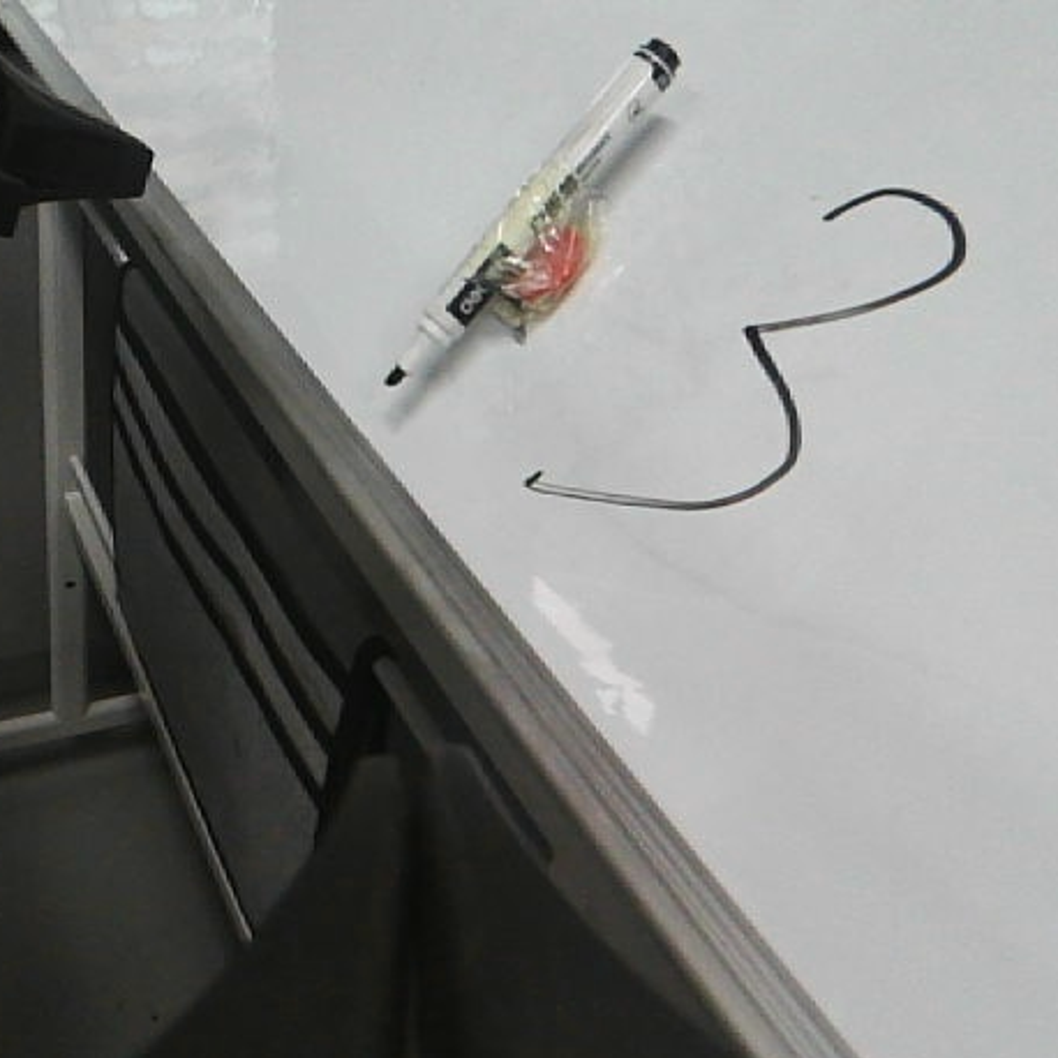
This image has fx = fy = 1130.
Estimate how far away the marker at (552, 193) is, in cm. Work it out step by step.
Real size ≈ 13.9 cm
Edge pixels: (393, 384), (671, 51)
Size in the image = √((671 − 393)² + (384 − 51)²) = 434 px
Distance from the camera = focal length × real size ÷ size in the image = 1130 × 13.9 ÷ 434 = 36.2 cm
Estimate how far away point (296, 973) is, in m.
0.074
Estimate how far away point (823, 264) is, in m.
0.320
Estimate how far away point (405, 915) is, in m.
0.087
